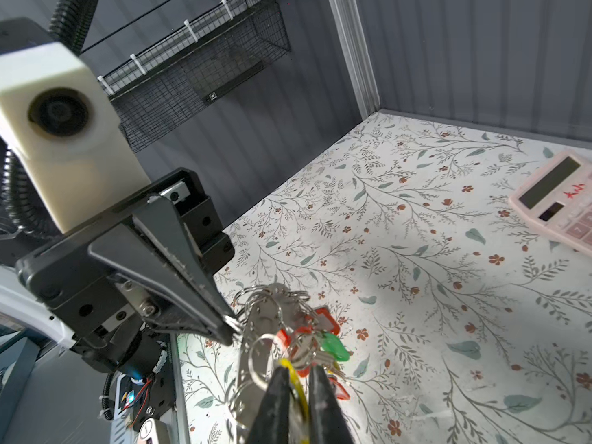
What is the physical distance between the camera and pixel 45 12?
490 mm

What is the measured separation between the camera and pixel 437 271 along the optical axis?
38.4cm

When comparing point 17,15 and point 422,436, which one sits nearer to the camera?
point 422,436

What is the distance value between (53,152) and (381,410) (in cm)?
35.2

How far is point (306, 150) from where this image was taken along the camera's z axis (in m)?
0.82

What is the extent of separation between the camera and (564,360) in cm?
26.4

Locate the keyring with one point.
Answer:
(261,320)

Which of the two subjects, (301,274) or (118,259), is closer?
(118,259)

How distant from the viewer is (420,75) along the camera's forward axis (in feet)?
2.10

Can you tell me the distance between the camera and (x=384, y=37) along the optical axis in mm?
669

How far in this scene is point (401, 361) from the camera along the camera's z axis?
32.7 cm

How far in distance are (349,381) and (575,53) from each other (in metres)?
0.54

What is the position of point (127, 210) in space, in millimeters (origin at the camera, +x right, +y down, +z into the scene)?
(-93, -6, 153)

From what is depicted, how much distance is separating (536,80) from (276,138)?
556 millimetres

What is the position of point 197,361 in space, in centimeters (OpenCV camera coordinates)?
(-16.6, 22.2, 46.6)

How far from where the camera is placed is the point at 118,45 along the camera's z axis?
0.54 m

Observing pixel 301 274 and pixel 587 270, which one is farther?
pixel 301 274

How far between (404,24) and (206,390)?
2.534 feet
